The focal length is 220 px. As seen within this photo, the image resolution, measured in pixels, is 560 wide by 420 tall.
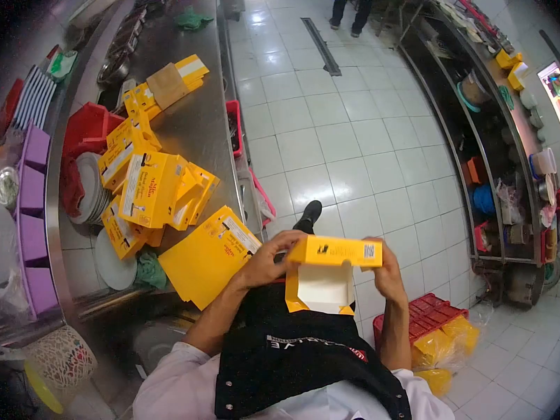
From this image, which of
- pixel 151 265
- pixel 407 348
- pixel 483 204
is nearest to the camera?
pixel 407 348

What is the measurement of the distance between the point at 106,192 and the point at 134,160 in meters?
0.232

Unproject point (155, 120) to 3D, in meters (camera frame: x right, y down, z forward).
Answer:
(-0.518, -0.372, 0.724)

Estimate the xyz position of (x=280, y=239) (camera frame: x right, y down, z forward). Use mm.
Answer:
(1, 57, 411)

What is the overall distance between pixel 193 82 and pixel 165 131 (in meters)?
0.219

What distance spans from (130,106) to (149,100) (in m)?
0.092

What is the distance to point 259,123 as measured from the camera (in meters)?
1.500

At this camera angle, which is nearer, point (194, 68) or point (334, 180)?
point (194, 68)

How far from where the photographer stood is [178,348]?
31.2 cm

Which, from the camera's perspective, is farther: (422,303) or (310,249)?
(422,303)

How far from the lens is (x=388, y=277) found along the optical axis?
0.359 meters

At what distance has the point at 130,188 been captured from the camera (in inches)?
14.88

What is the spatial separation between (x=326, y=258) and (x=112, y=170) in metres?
0.564

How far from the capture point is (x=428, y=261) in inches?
55.00

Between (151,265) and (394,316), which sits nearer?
(394,316)

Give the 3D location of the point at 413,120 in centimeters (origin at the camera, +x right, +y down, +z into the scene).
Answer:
(113.8, -78.5, 147.5)

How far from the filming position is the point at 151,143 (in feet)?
1.797

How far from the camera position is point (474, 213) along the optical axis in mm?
1285

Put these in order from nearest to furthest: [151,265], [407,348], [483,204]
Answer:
[407,348], [151,265], [483,204]

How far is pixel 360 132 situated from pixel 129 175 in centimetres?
154.5

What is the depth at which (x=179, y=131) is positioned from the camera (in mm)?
692

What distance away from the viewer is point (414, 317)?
1098 mm

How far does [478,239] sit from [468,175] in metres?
0.568
